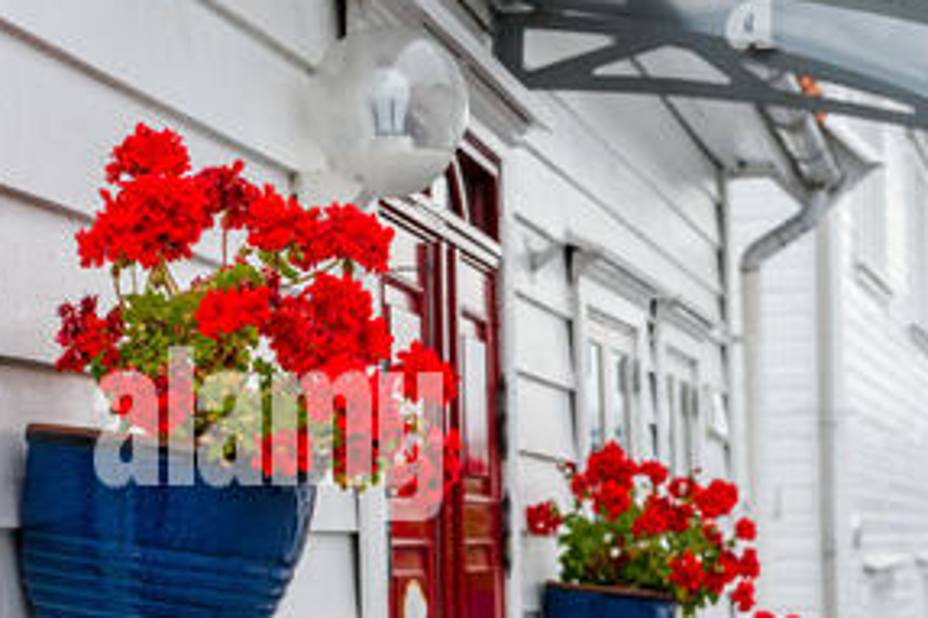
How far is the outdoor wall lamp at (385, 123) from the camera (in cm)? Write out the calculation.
Opposite edges: (384, 24), (384, 200)
Physical size ≈ 26.2 cm
Size in the image = 200 - 24 = 176 px
Focal length ≈ 1860 px
Distance = focal length * physical size / size in the image = 1860 * 26.2 / 176 = 276.9 cm
